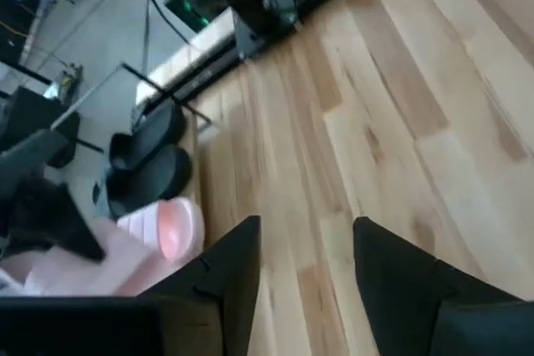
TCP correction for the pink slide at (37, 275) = left 0.219 m, down 0.119 m
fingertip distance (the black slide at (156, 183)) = 0.446 m
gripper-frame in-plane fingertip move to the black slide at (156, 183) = left 0.205 m, down 0.127 m
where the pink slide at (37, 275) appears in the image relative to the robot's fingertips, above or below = below
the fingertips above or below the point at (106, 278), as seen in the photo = above
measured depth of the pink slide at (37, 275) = 0.277 m
